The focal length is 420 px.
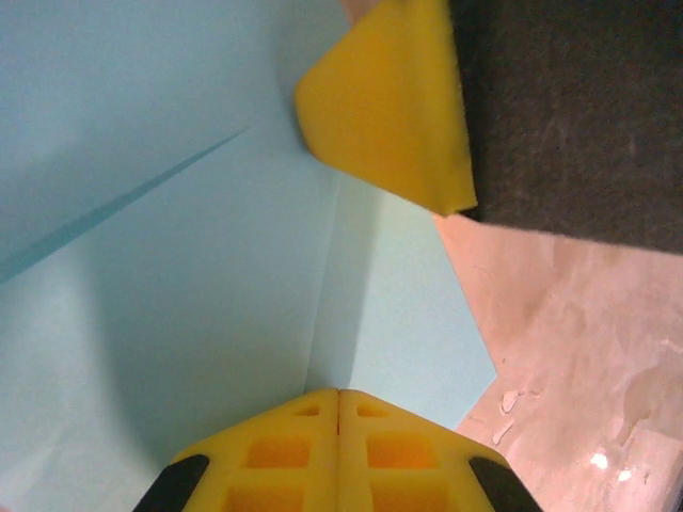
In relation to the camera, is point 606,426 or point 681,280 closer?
point 606,426

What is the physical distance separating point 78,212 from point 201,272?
22mm

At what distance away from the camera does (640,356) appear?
18.6 cm

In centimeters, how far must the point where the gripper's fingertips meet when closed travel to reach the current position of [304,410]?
1.4

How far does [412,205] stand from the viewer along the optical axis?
0.105 meters

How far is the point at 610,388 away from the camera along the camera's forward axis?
17.2cm

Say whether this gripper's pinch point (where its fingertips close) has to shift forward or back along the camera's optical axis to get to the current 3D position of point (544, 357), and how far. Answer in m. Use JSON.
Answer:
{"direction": "forward", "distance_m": 0.049}

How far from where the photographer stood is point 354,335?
0.320ft

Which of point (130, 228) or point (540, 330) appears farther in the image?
point (540, 330)

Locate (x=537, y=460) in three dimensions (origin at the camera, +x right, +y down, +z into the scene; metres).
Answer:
(0.071, 0.070, 0.144)

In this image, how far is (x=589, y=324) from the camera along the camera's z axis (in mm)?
158

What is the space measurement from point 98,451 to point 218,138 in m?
0.058

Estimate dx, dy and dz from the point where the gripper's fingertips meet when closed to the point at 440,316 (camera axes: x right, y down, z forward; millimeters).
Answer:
(28, -19, 19)

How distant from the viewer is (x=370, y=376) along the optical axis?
0.101m

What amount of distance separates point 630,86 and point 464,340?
0.269 ft

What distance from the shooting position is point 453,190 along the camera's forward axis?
0.060 meters

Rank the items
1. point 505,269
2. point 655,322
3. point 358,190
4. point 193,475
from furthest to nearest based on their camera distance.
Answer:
point 655,322 → point 505,269 → point 358,190 → point 193,475

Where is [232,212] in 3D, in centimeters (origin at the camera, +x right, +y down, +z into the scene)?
(-1.9, -0.9, 8.0)

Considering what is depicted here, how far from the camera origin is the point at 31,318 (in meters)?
0.063

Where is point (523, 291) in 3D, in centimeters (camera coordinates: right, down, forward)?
(6.0, 1.0, 13.3)

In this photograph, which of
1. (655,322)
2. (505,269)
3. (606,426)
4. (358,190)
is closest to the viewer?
(358,190)

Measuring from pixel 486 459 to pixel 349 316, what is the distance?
42 millimetres

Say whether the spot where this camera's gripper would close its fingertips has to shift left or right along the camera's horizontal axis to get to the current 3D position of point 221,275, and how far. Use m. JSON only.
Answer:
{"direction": "left", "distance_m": 0.022}

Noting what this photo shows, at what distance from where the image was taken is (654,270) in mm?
187

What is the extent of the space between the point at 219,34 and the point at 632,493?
244mm

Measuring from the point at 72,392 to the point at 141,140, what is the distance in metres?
0.043

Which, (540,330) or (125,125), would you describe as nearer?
(125,125)
